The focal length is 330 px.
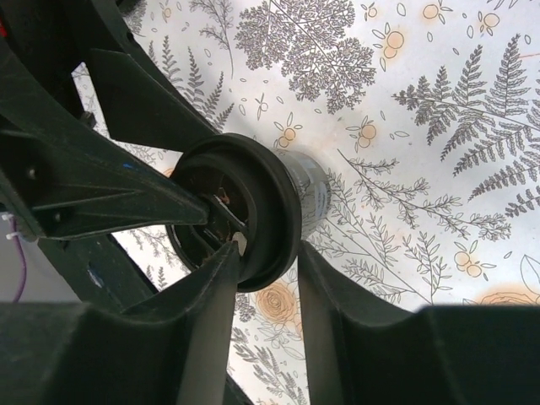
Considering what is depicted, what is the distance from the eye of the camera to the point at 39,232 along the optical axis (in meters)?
0.157

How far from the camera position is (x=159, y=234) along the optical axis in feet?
1.155

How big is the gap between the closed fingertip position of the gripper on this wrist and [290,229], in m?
0.018

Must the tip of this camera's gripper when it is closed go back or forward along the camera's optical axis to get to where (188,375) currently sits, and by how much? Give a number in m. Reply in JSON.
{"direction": "back", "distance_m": 0.088}

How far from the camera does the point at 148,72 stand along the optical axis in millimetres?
180

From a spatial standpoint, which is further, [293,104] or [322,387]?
[293,104]

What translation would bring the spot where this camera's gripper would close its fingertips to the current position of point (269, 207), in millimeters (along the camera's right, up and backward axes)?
(1, 18, -9)

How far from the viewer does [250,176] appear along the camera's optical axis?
0.522ft

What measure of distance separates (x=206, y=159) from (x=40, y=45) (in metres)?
0.088

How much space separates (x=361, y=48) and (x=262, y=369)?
28.9 cm

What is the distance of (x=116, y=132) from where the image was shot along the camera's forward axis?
209 mm

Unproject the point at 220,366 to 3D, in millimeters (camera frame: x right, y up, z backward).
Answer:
(-14, -44, -90)

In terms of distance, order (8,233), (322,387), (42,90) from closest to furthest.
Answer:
1. (322,387)
2. (42,90)
3. (8,233)

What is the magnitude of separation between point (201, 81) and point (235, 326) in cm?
23.1

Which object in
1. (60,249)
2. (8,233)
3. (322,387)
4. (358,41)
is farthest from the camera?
(8,233)

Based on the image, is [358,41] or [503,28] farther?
[358,41]

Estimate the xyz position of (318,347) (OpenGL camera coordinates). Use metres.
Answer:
(0.011, -0.032, -0.075)

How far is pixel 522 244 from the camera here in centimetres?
20.1

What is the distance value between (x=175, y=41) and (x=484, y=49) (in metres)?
0.242

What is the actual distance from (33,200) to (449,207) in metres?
0.234

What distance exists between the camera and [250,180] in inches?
6.20

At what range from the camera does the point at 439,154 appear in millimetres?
214

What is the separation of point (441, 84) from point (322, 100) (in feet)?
0.258

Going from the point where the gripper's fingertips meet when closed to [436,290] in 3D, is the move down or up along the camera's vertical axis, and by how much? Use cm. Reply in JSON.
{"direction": "down", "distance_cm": 4.0}

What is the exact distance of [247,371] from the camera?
1.072 ft

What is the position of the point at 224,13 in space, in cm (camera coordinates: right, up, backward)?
(-3.7, 15.8, -26.9)

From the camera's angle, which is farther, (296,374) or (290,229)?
(296,374)
